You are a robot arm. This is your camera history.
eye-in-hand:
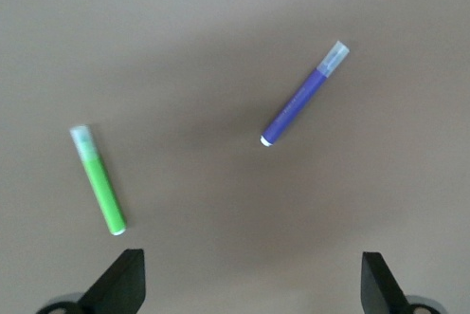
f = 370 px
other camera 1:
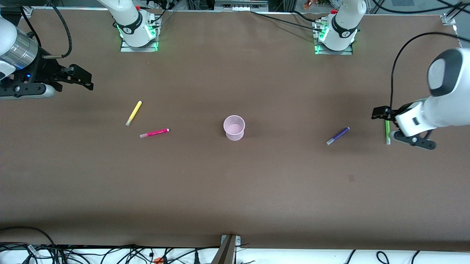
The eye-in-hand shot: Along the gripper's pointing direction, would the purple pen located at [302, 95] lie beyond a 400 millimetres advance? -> no
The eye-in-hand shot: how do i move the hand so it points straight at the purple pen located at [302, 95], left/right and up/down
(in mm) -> 35 to the right; 69 up
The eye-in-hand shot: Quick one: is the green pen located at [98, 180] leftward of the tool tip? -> yes
